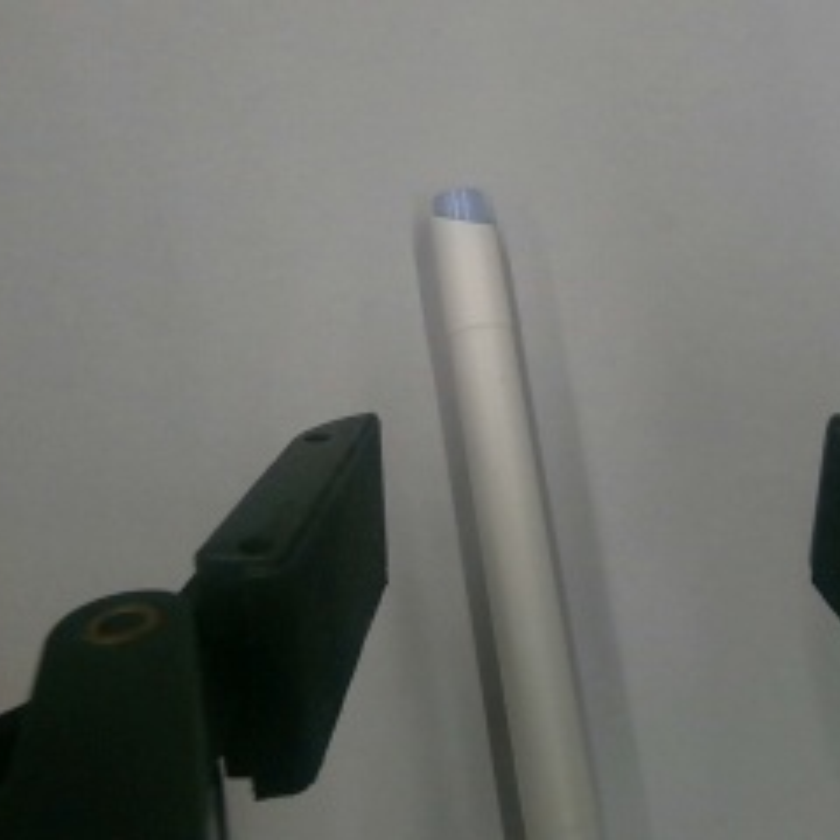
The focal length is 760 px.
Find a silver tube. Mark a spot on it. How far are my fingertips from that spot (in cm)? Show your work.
Where the fingertips would meet: at (577, 464), depth ≈ 11.2 cm
Silver tube: at (505, 526), depth ≈ 14.6 cm
Ahead = object depth - fingertip depth = 14.6 - 11.2 = 3.4 cm
Right of the fingertips ≈ -1.1 cm
Down from the fingertips ≈ 1.4 cm
Total distance = √(ahead² + right² + down²) = √(3.4² + (-1.1)² + 1.4²) = 3.8 cm
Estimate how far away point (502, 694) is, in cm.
14.4
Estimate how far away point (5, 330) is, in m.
0.146
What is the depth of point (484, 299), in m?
0.150
